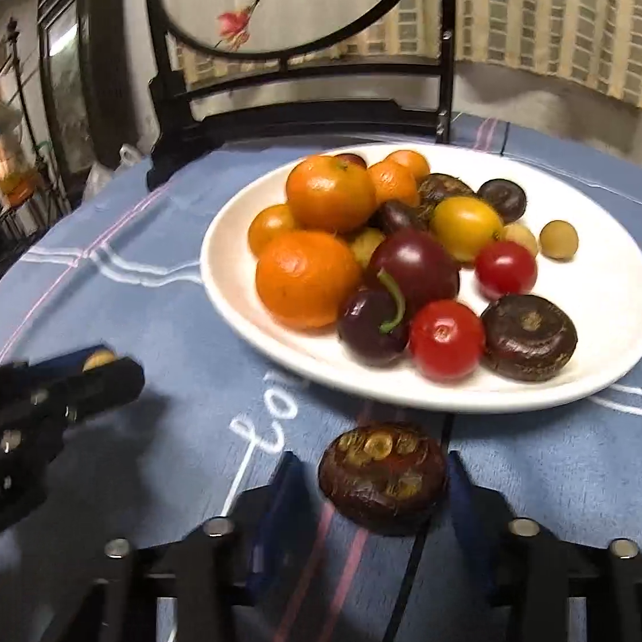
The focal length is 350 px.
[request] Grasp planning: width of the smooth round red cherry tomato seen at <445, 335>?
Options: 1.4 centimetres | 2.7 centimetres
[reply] 2.7 centimetres
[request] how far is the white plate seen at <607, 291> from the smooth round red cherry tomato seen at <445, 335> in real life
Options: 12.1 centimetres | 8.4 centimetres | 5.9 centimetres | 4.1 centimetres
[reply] 12.1 centimetres
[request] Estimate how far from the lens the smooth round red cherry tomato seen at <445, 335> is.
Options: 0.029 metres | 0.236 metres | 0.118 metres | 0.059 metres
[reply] 0.118 metres
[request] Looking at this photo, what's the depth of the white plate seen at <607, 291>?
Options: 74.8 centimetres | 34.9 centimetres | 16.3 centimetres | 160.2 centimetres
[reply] 16.3 centimetres
